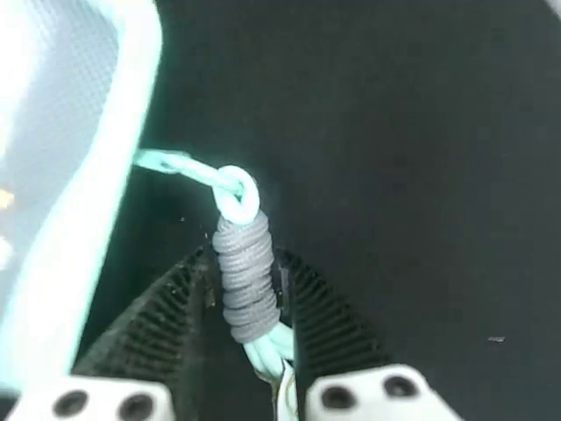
i need the depth for the spot at (546, 247)
=> Around 228 millimetres
Looking at this photo, what's the depth of the spot at (247, 236)?
=> Around 131 millimetres
is the spot at (24, 35) more distant from the lens than the spot at (461, 233)
=> No
Depth to the spot at (475, 353), please.
=> Around 214 millimetres
Does the spot at (464, 97) or the spot at (151, 231) sit farther from the camera?
=> The spot at (464, 97)
How far is the spot at (24, 35) away from the spot at (546, 247)?
=> Around 268 millimetres
